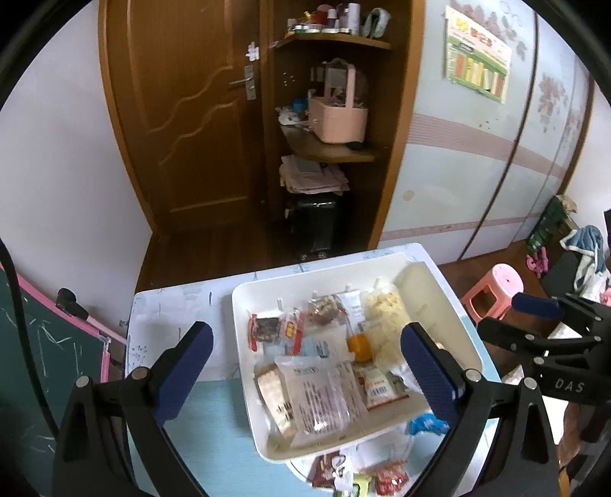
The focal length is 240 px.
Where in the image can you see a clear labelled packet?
(317,397)

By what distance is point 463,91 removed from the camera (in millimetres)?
512

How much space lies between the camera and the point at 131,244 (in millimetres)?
1085

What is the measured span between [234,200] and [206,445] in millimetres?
1344

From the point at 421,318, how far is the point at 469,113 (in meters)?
0.793

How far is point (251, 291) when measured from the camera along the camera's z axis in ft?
1.105

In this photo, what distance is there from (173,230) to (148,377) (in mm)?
1614

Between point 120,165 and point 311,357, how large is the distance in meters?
1.389

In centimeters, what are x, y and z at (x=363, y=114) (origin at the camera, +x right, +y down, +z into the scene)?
(21.2, -51.7, 70.4)

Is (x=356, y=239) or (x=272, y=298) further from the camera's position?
(x=356, y=239)

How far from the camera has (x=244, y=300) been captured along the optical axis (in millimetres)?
339

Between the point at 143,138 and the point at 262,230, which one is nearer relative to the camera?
the point at 143,138

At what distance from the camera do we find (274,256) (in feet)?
4.378

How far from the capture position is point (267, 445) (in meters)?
0.211

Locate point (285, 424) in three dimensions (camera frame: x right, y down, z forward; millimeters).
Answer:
(-24, 208, 242)

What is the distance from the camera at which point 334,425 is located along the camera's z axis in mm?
216

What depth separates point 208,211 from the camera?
4.583ft

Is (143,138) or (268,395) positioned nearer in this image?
(268,395)
